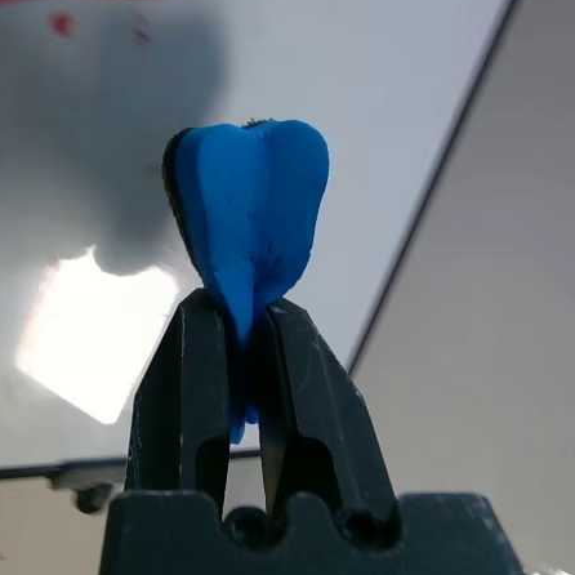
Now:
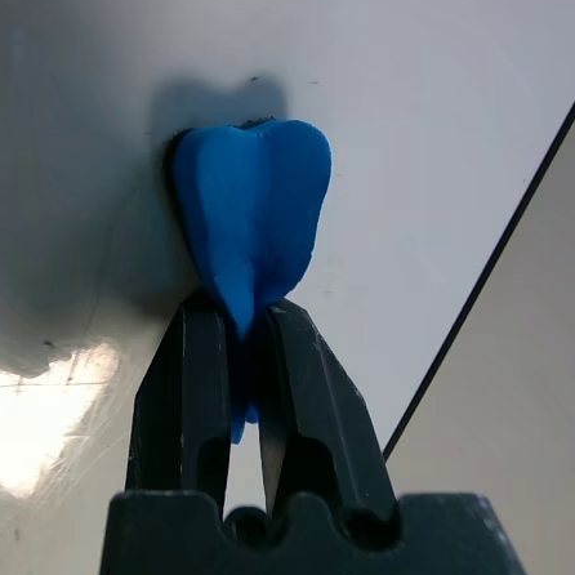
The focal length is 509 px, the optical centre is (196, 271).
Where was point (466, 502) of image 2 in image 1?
on the gripper
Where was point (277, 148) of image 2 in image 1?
moved
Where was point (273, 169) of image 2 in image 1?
moved
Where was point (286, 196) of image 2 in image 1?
moved
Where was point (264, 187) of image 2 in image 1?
moved
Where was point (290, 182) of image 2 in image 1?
moved
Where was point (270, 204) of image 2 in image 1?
moved
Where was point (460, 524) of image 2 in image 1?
on the gripper
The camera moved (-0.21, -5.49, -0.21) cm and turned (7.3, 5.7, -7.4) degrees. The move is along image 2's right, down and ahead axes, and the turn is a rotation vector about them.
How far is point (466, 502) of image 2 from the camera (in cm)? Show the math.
Same point in image 1: it moves with the camera, so can't triangulate
Estimated depth ≈ 6.7 cm
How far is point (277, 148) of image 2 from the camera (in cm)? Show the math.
Same point in image 1: it moved, so can't triangulate
Estimated depth ≈ 10.9 cm
